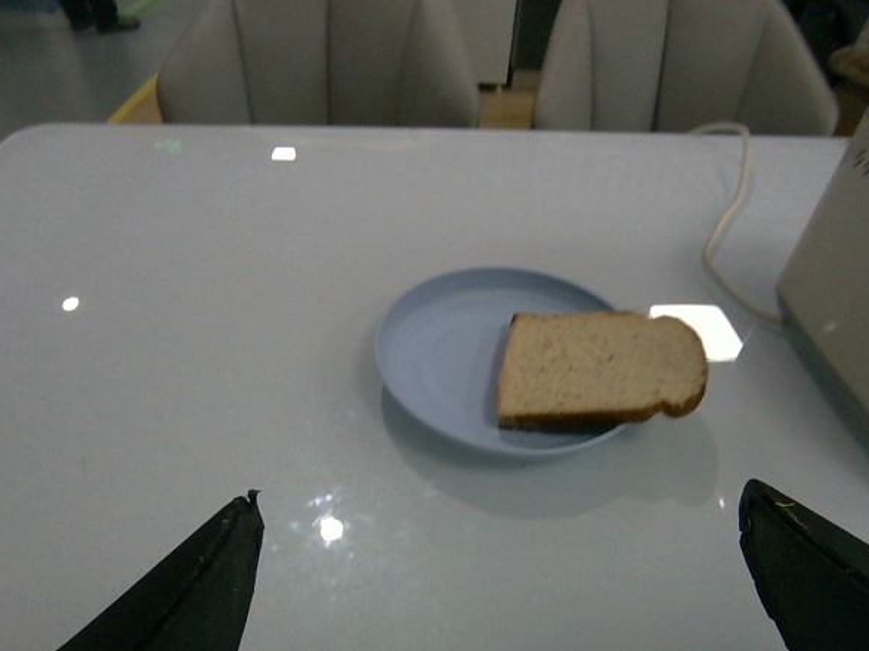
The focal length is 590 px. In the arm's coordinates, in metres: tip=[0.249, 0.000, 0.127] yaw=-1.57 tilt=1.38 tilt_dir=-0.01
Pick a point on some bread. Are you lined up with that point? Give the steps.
Bread: at (600, 371)
Where the gripper would land if it went straight down: below the picture
Offset right in the picture ≈ 0.117 m
Offset up in the picture ≈ 0.233 m
Picture right, in the arm's axes = (cos(yaw), sin(yaw)) = (cos(-1.57), sin(-1.57)) = (0.001, -1.000)
Picture up, in the arm's axes = (-sin(yaw), cos(yaw)) = (1.000, 0.001)
Move = offset right * picture right + offset up * picture up = 0.117 * (0.001, -1.000) + 0.233 * (1.000, 0.001) = (0.233, -0.117) m
Goal = tip + move = (0.249, 0.000) + (0.233, -0.117) = (0.482, -0.117) m
Distance to move = sqrt(0.233^2 + (-0.117)^2) = 0.261 m
Lined up (within 0.02 m)? 0.261 >= 0.02, so no
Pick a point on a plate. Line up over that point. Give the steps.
Plate: at (438, 347)
Where the gripper would land if it went straight down: below the picture
Offset right in the picture ≈ 0.012 m
Offset up in the picture ≈ 0.292 m
Picture right, in the arm's axes = (cos(yaw), sin(yaw)) = (cos(-1.57), sin(-1.57)) = (0.001, -1.000)
Picture up, in the arm's axes = (-sin(yaw), cos(yaw)) = (1.000, 0.001)
Move = offset right * picture right + offset up * picture up = 0.012 * (0.001, -1.000) + 0.292 * (1.000, 0.001) = (0.292, -0.012) m
Goal = tip + move = (0.249, 0.000) + (0.292, -0.012) = (0.541, -0.012) m
Distance to move = sqrt(0.292^2 + (-0.012)^2) = 0.292 m
Lined up before the move (within 0.02 m)? 0.292 >= 0.02, so no
